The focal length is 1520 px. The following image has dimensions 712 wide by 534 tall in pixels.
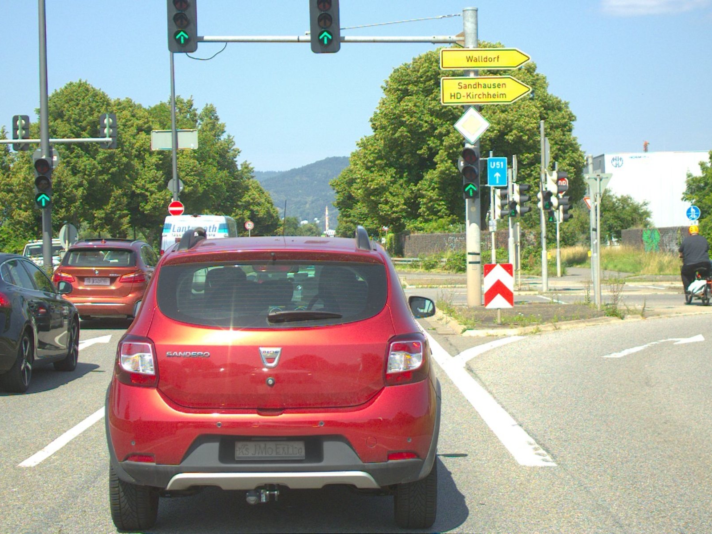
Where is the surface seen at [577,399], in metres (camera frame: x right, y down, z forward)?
(2.16, 1.29, 14.87)

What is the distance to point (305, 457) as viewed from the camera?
7.30 metres

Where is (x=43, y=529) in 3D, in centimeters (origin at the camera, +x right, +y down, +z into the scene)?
(-168, 140, 818)

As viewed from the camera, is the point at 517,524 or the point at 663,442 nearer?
the point at 517,524

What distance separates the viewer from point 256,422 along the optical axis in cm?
729

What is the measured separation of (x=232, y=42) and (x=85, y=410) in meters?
21.1

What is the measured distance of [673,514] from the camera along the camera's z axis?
340 inches

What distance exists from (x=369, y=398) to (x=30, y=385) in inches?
327

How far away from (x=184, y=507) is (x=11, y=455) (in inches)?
136

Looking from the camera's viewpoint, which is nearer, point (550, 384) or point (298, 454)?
point (298, 454)

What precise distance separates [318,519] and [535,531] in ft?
3.76

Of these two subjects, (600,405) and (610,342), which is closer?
(600,405)

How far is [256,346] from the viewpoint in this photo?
289 inches

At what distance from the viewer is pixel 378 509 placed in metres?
8.56

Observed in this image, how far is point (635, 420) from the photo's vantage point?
1307cm

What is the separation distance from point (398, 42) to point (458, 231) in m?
45.8

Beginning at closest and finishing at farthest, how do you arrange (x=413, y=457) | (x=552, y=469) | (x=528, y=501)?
(x=413, y=457) < (x=528, y=501) < (x=552, y=469)

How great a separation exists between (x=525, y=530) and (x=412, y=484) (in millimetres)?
1014

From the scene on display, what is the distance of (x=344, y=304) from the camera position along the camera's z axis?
7416 millimetres

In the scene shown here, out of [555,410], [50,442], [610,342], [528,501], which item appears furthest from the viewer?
[610,342]

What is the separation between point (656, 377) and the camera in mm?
17401

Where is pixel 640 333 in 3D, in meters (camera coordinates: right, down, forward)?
(4.66, 1.08, 25.02)

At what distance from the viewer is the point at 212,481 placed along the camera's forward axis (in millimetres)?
7280
